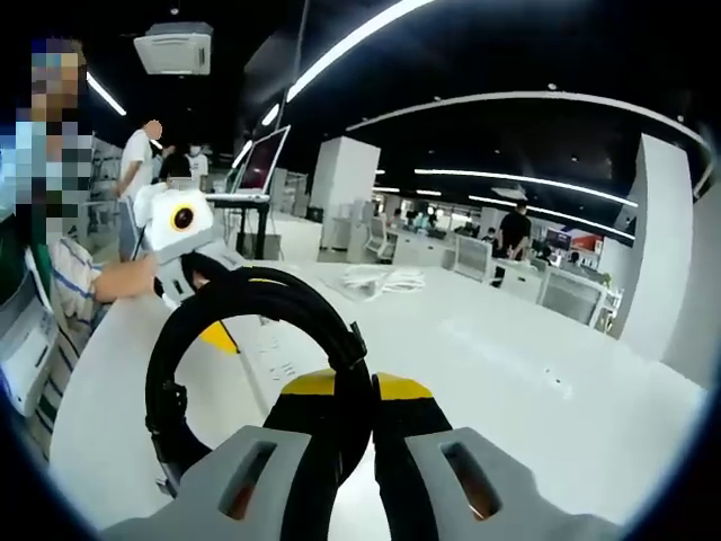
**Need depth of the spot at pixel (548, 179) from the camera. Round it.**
127 in

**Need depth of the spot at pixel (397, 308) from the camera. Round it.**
20 in

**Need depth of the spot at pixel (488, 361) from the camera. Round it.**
13 in

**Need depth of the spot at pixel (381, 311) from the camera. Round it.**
18 in

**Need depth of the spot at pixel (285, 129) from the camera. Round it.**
26 in

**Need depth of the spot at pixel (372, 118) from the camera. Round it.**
140 in

